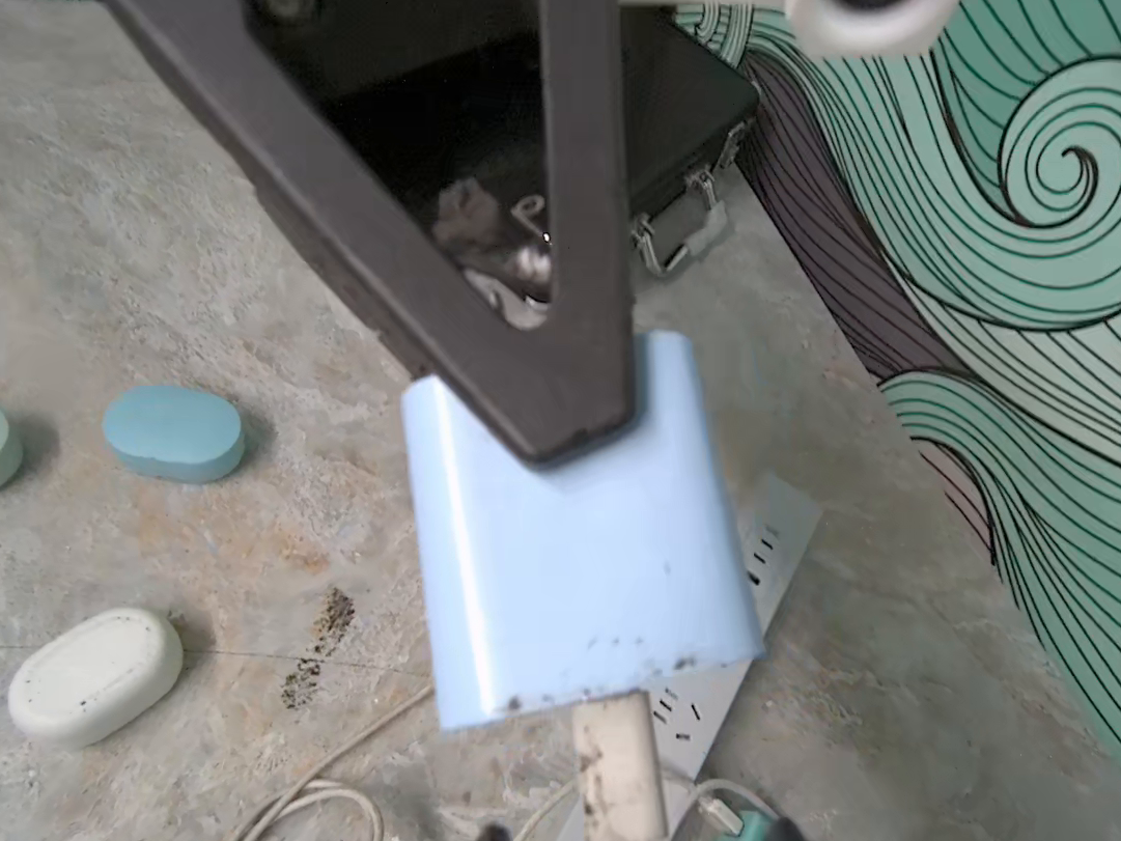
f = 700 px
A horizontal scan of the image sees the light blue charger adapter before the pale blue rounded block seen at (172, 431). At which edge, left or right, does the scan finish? Left.
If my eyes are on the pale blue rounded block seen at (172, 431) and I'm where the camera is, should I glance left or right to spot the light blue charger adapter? Right.
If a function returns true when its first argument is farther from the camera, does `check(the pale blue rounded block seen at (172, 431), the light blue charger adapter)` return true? Yes.
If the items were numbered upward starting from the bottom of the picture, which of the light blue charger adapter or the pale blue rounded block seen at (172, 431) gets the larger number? The pale blue rounded block.
